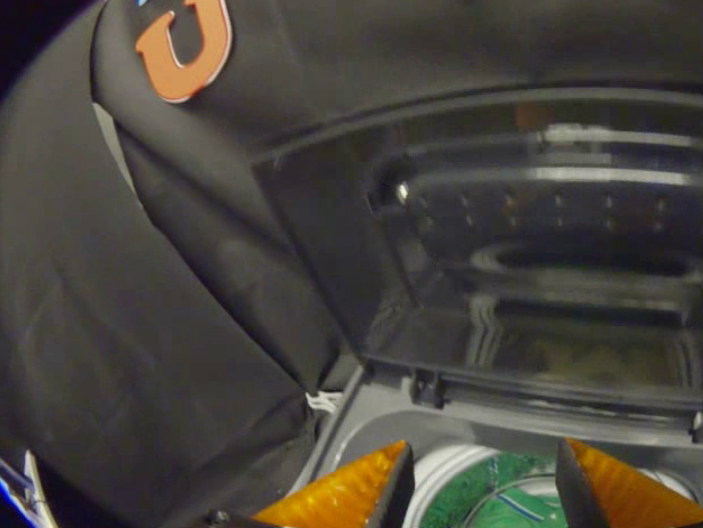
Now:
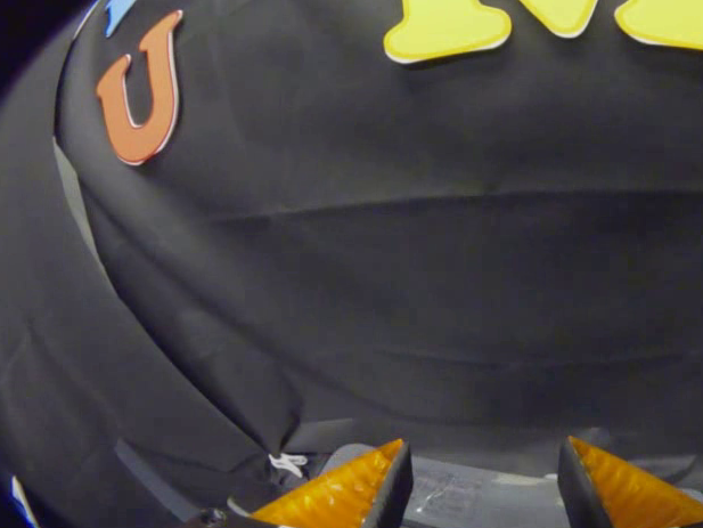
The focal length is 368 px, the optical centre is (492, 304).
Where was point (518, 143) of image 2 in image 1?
[566, 41]
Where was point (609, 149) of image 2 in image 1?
[628, 45]
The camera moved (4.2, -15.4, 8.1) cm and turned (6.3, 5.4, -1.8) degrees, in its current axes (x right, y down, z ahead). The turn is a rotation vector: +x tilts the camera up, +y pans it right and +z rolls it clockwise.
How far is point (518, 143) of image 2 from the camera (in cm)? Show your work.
Match in image 1: (566, 41)
Lens distortion: too large to triangulate
Depth: about 25.8 cm
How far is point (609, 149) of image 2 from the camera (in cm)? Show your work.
Match in image 1: (628, 45)
Lens distortion: too large to triangulate
Depth: about 25.2 cm
